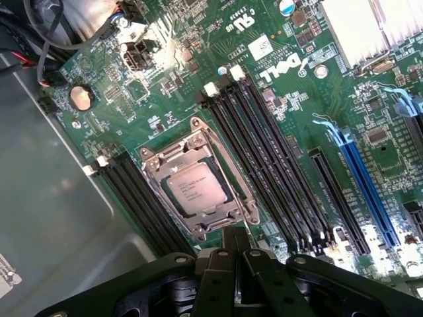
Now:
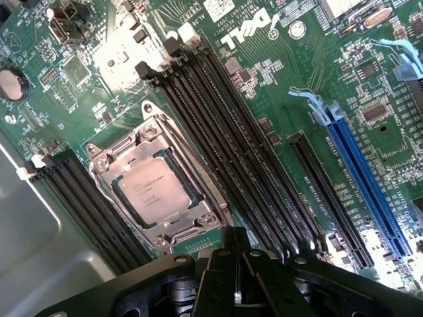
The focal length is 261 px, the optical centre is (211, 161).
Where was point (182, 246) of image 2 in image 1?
[215, 233]
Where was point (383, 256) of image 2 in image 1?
[378, 246]
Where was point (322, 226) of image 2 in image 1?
[331, 221]
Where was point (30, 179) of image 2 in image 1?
[92, 174]
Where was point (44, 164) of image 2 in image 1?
[107, 163]
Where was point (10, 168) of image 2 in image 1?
[75, 165]
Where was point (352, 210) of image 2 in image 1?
[356, 209]
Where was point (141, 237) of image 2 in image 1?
[180, 224]
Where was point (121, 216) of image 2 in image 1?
[166, 207]
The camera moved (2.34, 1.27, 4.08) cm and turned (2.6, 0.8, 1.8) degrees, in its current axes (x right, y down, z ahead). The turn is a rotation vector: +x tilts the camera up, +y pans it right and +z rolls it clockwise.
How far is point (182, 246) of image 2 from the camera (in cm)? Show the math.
Same point in image 1: (215, 233)
Lens distortion: small
Corrected for the turn = (215, 233) rotated by (-2.6, -0.8, -1.8) degrees = (214, 246)
Disparity in x = 214 - 182 = 32 px
Pixels from centre = 214 - 211 = 3 px
Depth = (focal length · move right - pixels from centre · move ahead) / disparity = (261 · 2.34 - 3 · 4.08) / 32 = (610.74 - 12.24) / 32 = 598.5 / 32 = 18.7 cm
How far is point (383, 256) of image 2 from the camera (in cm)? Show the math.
Same point in image 1: (378, 246)
Lens distortion: small
Corrected for the turn = (378, 246) rotated by (-2.6, -0.8, -1.8) degrees = (378, 253)
Disparity in x = 378 - 383 = -5 px, too small to triangulate
Depth by eye ≈ 15.4 cm
